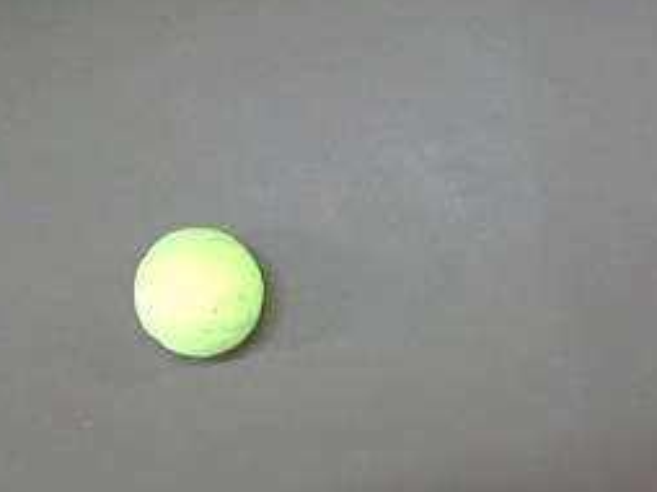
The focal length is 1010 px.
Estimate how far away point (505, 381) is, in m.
0.581
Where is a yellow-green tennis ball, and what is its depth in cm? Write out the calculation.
Pixel: (195, 275)
Edge pixels: (135, 292), (262, 292)
Size in pixels = 262 - 135 = 127 px
Real size ≈ 7.0 cm
Distance from the camera = focal length * real size / size in pixels = 1010 * 7.0 / 127 = 55.7 cm
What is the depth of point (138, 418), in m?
0.586
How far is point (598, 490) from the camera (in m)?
0.583
